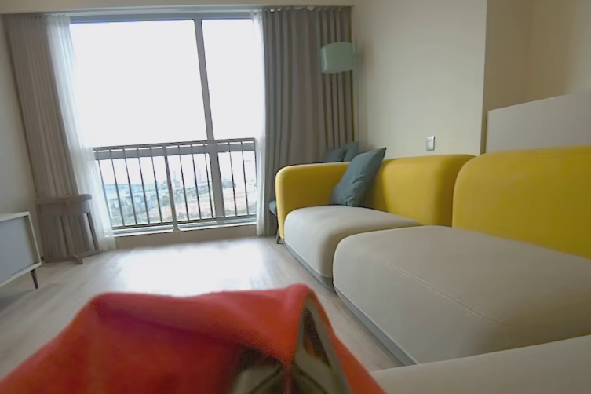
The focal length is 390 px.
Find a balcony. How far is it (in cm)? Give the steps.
Location: (175, 179)
Edge pixels: (173, 143), (179, 229)
Span in the image = √((179 − 173)² + (229 − 143)²) = 86 px
Real span ≈ 87.4 cm
Depth = focal length × real span ÷ span in the image = 390 × 87.4 ÷ 86 = 396.3 cm
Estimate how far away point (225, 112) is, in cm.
396.9
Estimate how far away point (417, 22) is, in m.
2.672
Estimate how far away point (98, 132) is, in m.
3.733
